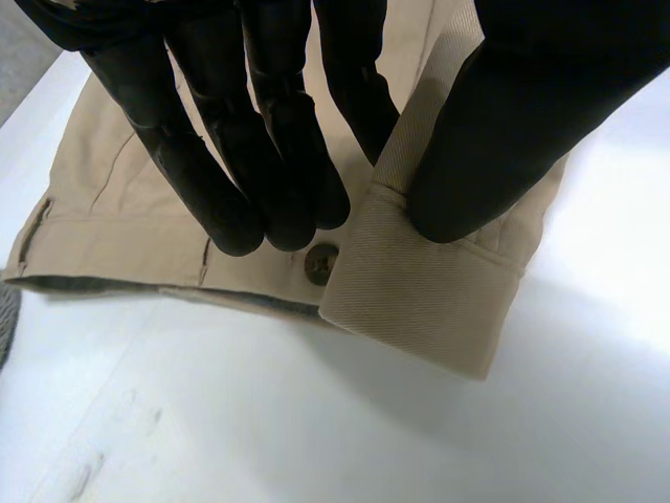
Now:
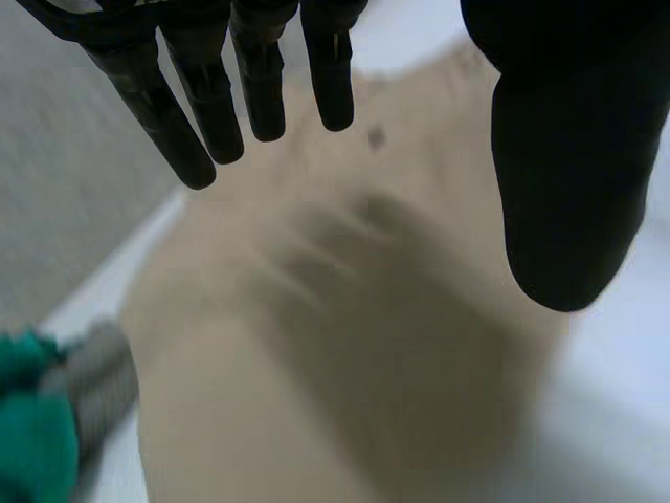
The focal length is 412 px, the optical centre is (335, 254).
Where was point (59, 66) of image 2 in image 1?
out of view
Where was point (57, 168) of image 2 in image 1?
out of view
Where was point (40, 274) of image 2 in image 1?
out of view
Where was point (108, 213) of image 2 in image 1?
out of view
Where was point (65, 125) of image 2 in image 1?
out of view
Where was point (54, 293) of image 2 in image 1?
out of view
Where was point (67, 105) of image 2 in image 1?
out of view
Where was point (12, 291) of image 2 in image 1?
out of view
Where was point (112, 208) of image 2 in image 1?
out of view
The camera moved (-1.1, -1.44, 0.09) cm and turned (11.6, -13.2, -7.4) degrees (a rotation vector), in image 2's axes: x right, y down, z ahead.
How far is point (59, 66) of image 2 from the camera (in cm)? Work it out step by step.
Same point in image 1: out of view, so can't triangulate
Depth by eye ≈ 58.1 cm
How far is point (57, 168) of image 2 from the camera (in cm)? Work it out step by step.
Same point in image 1: out of view, so can't triangulate
Depth by eye ≈ 61.3 cm
